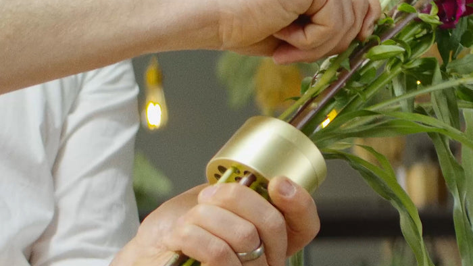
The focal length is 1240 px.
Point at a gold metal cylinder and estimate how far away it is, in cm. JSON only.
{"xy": [269, 155], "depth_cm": 93.5}
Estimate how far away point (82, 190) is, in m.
1.358
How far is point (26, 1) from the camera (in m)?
0.978
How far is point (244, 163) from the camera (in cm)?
93.7
